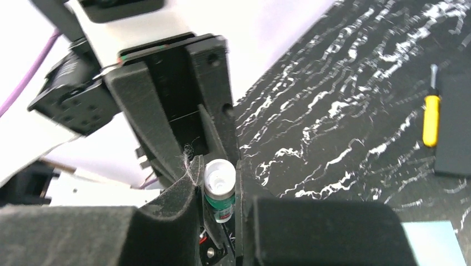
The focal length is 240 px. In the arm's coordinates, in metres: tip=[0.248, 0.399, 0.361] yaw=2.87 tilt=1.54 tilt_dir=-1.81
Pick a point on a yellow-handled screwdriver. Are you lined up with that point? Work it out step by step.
Yellow-handled screwdriver: at (432, 99)
Where the gripper would land if lowered vertically: (363, 252)
Offset right in the picture ≈ 0.175 m
Offset up in the picture ≈ 0.197 m
Picture right, in the arm's axes = (cos(yaw), sin(yaw)) = (cos(2.87), sin(2.87)) = (-0.963, 0.268)
Picture up, in the arm's axes = (-sin(yaw), cos(yaw)) = (-0.268, -0.963)
Move = offset right × picture right + offset up × picture up = 0.175 × (-0.963, 0.268) + 0.197 × (-0.268, -0.963) = (-0.221, -0.143) m
New position = tip + move = (0.248, 0.399) + (-0.221, -0.143) = (0.027, 0.256) m
Length of the move = √((-0.221)² + (-0.143)²) = 0.263 m
Lined up (within 0.02 m)? 0.263 ≥ 0.02, so no
